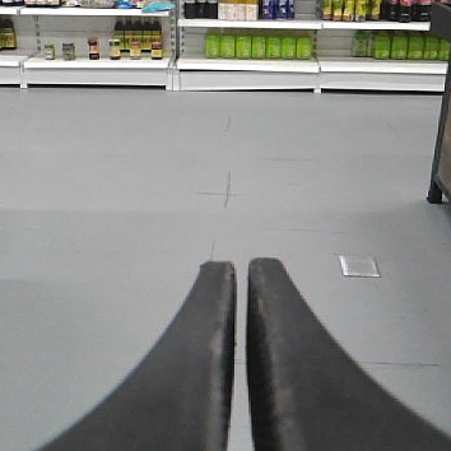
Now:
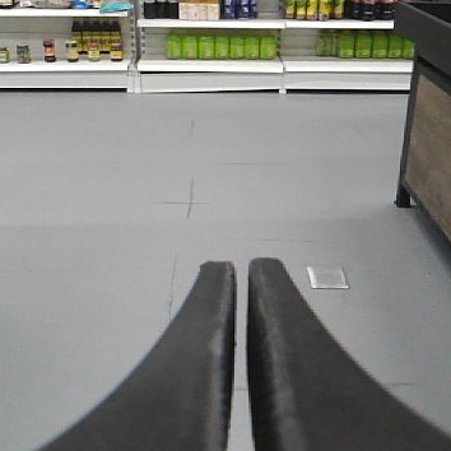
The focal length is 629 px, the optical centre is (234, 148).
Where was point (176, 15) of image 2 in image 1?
[215, 16]
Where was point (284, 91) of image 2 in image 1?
[319, 90]
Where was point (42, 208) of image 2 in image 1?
[88, 195]
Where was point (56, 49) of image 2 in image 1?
[100, 47]
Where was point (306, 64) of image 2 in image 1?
[341, 64]
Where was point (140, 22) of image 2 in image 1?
[181, 21]
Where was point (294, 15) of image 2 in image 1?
[331, 17]
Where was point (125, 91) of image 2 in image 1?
[164, 88]
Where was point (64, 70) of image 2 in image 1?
[107, 67]
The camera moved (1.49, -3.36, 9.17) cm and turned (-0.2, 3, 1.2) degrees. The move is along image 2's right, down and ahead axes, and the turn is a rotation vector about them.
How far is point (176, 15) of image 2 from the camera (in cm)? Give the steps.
In image 1: (215, 16)
Lens distortion: small
Corrected for the turn = (215, 16) rotated by (0.2, -3, -1.2) degrees = (179, 14)
Shift in x = 179 - 176 = 3 px, too small to triangulate
Depth by eye ~ 381.6 cm
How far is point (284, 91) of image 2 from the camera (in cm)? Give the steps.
In image 1: (319, 90)
Lens distortion: small
Corrected for the turn = (319, 90) rotated by (0.2, -3, -1.2) degrees = (284, 87)
Shift in y = 87 - 91 = -4 px, too small to triangulate
Depth by eye ~ 384.2 cm
